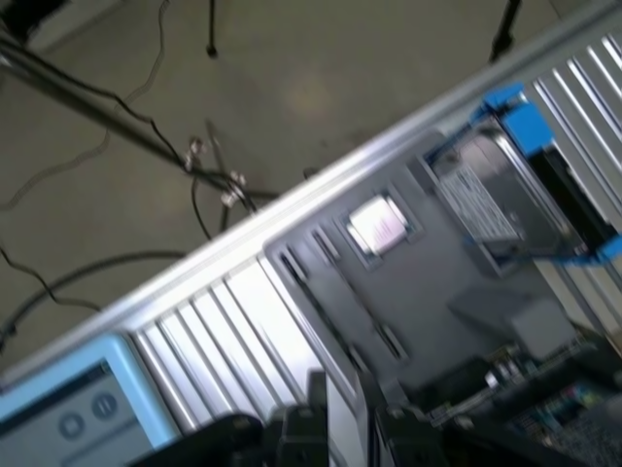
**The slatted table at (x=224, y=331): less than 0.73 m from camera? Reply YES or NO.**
YES

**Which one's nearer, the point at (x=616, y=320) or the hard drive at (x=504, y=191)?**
the hard drive at (x=504, y=191)

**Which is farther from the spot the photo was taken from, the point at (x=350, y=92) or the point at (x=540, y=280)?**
the point at (x=350, y=92)

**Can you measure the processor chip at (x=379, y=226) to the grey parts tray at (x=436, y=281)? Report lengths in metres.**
0.08 m

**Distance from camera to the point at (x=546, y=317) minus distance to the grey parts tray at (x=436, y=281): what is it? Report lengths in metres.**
-0.14 m

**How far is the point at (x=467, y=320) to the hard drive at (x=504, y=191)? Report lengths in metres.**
0.16 m

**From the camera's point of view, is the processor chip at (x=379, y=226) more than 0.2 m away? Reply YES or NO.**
YES

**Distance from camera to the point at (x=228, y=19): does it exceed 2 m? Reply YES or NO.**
NO

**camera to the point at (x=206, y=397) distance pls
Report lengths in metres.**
0.37 m

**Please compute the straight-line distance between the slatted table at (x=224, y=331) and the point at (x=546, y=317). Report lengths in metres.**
0.27 m

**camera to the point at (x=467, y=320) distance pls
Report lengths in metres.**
0.36 m

